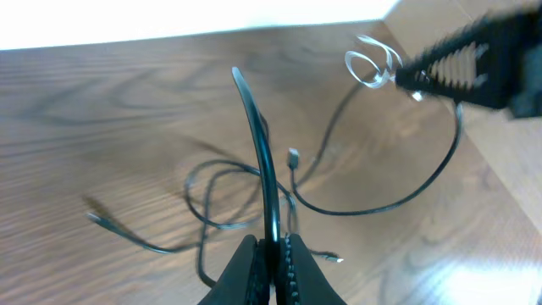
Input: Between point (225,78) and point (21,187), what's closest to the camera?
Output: point (21,187)
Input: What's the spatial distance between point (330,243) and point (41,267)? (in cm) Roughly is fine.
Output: 37
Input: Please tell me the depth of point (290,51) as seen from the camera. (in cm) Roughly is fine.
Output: 60
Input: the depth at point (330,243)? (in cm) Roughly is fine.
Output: 44
